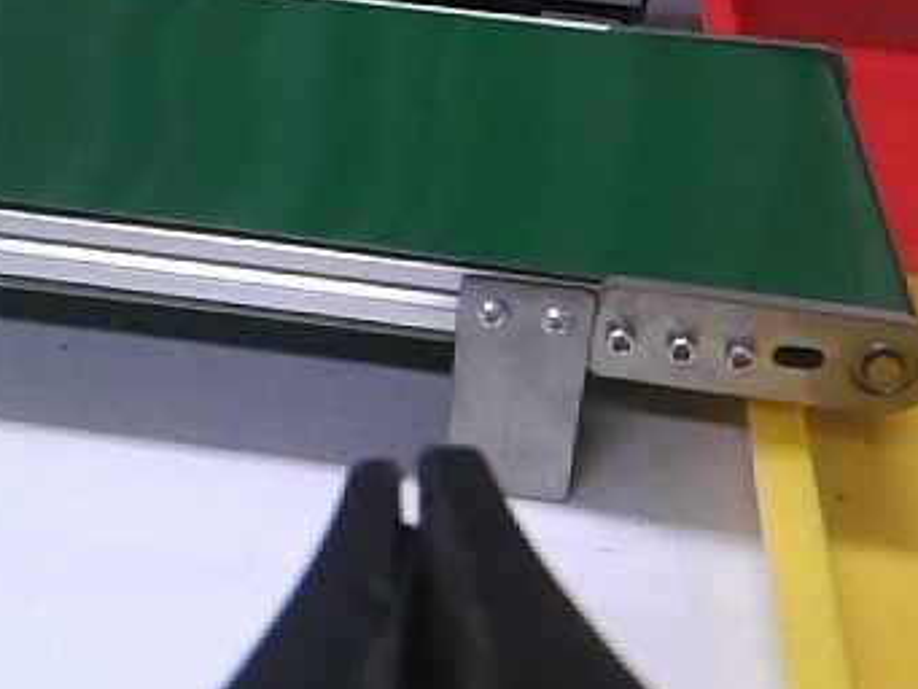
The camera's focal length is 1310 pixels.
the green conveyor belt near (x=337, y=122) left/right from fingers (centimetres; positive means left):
+2
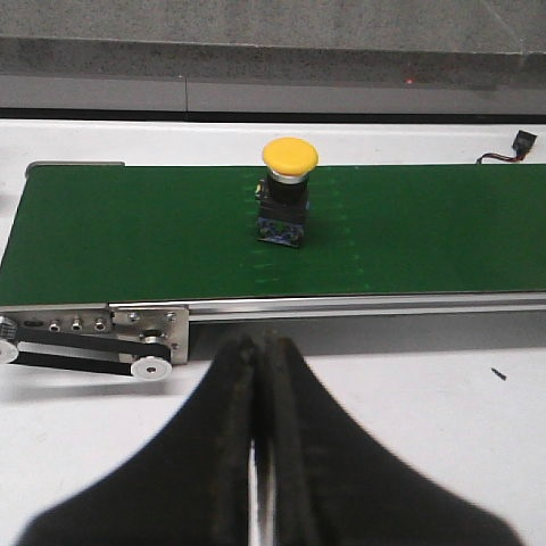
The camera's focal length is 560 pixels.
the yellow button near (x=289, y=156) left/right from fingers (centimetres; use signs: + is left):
-3
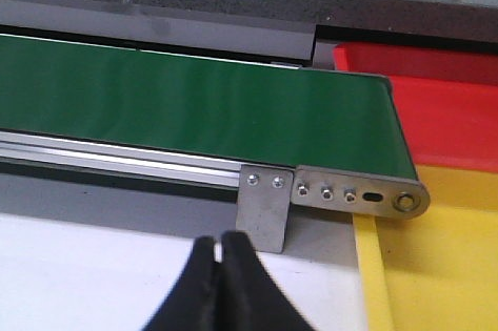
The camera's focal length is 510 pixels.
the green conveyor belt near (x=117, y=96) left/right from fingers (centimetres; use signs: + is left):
+7
